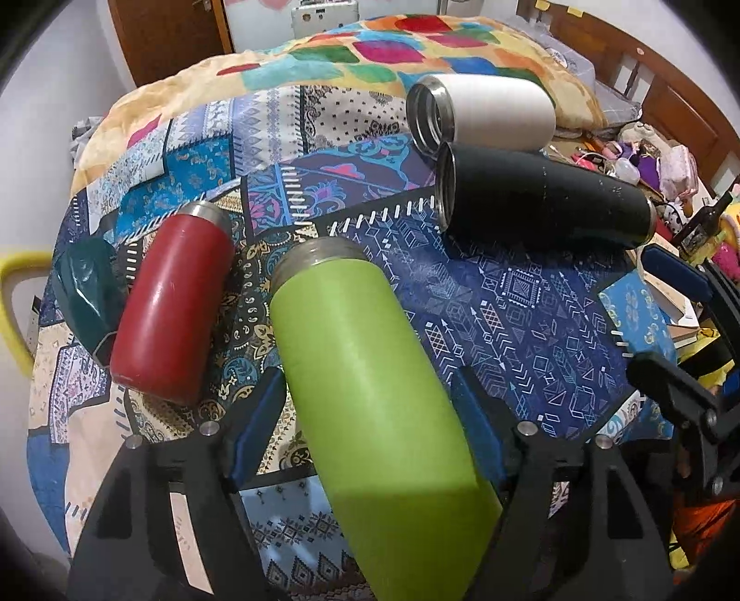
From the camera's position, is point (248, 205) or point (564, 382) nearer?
point (564, 382)

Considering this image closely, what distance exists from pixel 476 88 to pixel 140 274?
270 millimetres

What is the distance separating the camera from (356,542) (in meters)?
0.071

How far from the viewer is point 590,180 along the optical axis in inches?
5.58

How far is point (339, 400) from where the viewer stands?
0.292ft

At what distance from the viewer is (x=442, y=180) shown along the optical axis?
0.177m

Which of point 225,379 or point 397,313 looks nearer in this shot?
point 397,313

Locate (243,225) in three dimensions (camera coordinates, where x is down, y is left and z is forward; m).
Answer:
(-0.059, 0.103, 0.209)

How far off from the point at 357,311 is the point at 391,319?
0.014 m

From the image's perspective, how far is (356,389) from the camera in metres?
0.089

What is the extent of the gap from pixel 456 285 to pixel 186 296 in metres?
0.158

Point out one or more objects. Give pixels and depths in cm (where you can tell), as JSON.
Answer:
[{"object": "white cup", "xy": [486, 110], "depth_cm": 17.6}, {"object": "black cup", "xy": [546, 203], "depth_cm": 14.6}, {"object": "red cup", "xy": [173, 304], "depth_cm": 12.3}, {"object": "green cup", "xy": [370, 383], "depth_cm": 9.0}, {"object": "colourful blanket", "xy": [370, 50]}, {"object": "bottle", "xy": [703, 227]}]

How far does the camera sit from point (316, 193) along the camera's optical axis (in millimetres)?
221

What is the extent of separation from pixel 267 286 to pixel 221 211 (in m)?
0.062

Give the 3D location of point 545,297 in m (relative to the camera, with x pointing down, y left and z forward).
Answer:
(0.000, -0.121, 0.169)

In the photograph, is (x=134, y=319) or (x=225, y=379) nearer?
(x=134, y=319)

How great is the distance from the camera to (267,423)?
0.287 ft

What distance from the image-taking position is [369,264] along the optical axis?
0.405ft
